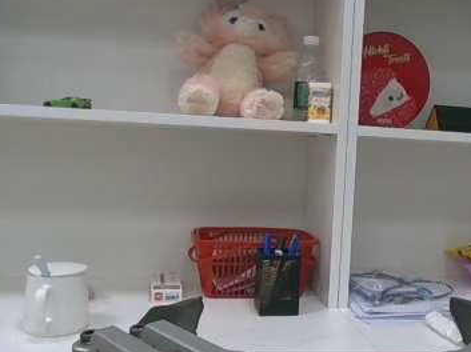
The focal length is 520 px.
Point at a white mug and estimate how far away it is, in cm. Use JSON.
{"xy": [56, 299], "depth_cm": 76.4}
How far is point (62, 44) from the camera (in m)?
1.07
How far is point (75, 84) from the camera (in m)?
1.08
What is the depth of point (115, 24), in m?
1.09
